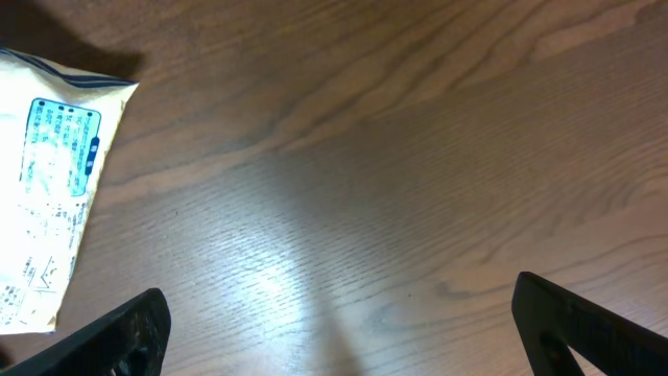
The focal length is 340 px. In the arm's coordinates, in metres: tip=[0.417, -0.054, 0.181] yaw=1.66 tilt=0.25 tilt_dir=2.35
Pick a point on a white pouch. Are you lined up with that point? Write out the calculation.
White pouch: at (61, 100)
Spot straight below the gripper: (287, 168)
Gap right in the image ~ -0.133 m
Gap up in the image ~ 0.054 m
Image right, in the arm's axes = (cos(yaw), sin(yaw)) = (cos(1.66), sin(1.66)) = (-0.089, 0.996)
Image up, in the arm's axes = (-sin(yaw), cos(yaw)) = (-0.996, -0.089)
Move = gap right * image right + gap up * image up = -0.133 * (-0.089, 0.996) + 0.054 * (-0.996, -0.089) = (-0.042, -0.137) m
Goal = tip + move = (0.417, -0.054) + (-0.042, -0.137) = (0.375, -0.191) m
Length of the move = sqrt((-0.042)**2 + (-0.137)**2) = 0.143 m
Lined up (within 0.02 m)? 0.143 >= 0.02, so no
